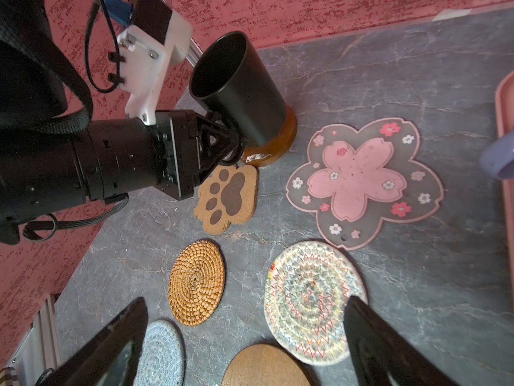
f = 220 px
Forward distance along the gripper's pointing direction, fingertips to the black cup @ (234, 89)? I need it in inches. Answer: About 6.7 in.
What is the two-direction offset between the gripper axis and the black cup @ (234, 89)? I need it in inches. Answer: 0.2 in left and 2.8 in up.
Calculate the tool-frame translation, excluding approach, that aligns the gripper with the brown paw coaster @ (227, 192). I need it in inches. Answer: 0.8 in left and 2.9 in down.
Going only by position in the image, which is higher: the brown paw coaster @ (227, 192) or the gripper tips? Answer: The brown paw coaster @ (227, 192).
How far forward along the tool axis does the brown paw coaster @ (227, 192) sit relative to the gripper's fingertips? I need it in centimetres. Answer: About 24.5 cm.
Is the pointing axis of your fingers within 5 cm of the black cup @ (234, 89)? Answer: Nope.
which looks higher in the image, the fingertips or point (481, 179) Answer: Point (481, 179).
